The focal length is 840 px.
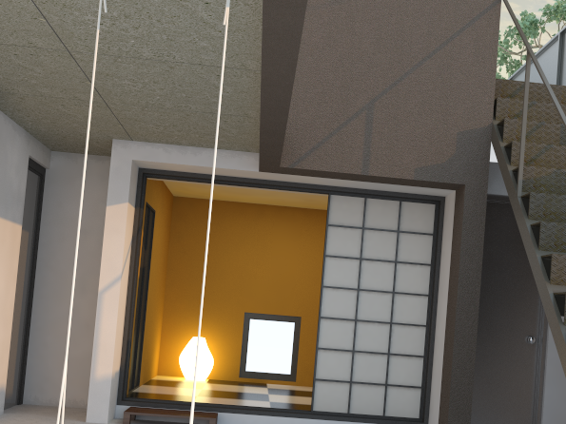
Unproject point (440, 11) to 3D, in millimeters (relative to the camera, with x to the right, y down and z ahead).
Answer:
(1214, -1530, 6523)

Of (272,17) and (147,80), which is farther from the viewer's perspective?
(147,80)

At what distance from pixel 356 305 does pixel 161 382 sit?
2697mm

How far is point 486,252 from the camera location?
674cm

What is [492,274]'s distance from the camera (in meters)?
6.72

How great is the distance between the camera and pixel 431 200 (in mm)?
7057

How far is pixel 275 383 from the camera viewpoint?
9564 millimetres

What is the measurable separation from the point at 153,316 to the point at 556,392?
4.20m

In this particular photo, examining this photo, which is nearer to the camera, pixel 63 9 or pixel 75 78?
pixel 63 9

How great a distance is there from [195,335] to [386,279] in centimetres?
328

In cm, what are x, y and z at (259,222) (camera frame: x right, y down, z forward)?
(-27, 13, 978)

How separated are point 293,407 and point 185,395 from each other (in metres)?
1.01

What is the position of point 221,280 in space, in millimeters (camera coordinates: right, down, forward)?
(-710, 797, 9683)

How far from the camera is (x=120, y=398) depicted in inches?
266

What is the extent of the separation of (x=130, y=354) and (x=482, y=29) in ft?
13.1

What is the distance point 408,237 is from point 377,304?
2.08ft

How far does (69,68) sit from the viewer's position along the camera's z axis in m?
4.74

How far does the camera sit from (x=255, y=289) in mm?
9680

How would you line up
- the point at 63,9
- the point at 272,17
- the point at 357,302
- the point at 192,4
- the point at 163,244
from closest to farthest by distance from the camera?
the point at 272,17
the point at 192,4
the point at 63,9
the point at 357,302
the point at 163,244

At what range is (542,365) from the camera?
21.6 ft

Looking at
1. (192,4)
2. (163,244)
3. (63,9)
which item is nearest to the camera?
(192,4)

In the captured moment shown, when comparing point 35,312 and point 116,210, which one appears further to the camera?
point 35,312

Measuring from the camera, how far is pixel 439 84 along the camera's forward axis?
6.46 metres
